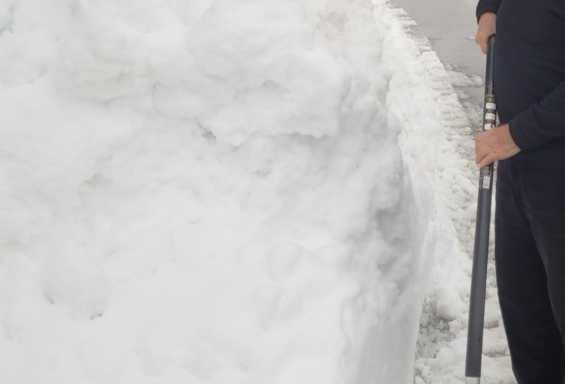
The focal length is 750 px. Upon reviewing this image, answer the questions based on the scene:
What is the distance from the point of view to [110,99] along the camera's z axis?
9.04 feet

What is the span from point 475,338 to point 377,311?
1.64ft

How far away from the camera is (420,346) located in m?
3.71

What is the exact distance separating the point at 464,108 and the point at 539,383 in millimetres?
5332

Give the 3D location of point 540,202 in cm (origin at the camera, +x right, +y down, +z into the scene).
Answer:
(93, 4, 263)

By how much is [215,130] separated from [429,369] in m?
1.58

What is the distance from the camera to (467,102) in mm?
8229

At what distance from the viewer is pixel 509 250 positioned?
2.92 m

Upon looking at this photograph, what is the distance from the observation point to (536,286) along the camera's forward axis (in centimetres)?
291

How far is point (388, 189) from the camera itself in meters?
3.16

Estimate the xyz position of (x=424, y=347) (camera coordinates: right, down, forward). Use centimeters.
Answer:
(71, 77, 370)

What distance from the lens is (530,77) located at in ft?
8.43

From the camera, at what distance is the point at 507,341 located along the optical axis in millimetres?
3351

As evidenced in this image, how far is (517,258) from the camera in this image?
2.91 meters

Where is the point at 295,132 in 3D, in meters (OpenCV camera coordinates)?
(0.05, -0.23, 2.89)

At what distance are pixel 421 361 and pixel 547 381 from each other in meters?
0.73

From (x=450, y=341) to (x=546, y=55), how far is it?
1727mm

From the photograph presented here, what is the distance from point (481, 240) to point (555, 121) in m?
0.52
